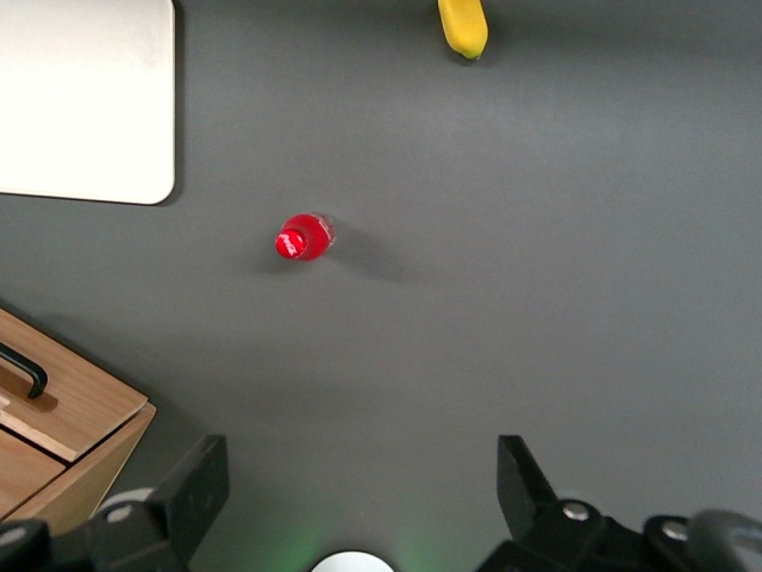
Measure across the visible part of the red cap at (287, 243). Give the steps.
Actual size ~ 3.1 cm
Edges: (275, 243), (306, 243)
Size in the image = 306 - 275 = 31 px
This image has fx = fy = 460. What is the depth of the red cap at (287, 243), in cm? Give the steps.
Distance from the camera = focal length * actual size / size in the image = 460 * 3.1 / 31 = 46.0 cm
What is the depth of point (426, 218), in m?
0.614
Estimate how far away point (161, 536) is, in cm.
9.4
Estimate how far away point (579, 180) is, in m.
0.609
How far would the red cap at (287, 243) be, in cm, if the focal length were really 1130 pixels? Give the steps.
Distance from the camera = focal length * actual size / size in the image = 1130 * 3.1 / 31 = 113.0 cm
